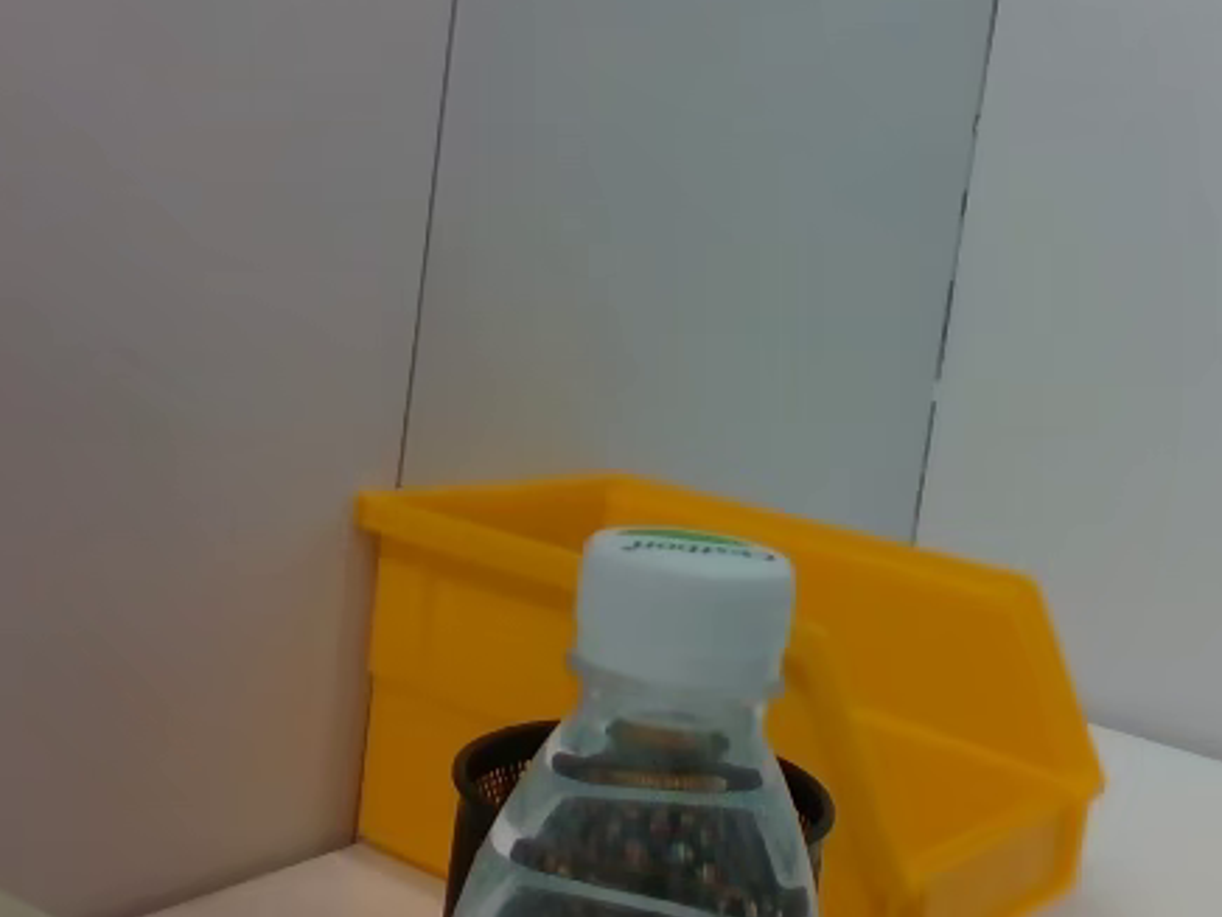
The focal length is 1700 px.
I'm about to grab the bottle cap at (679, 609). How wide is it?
I'd estimate 3.0 centimeters.
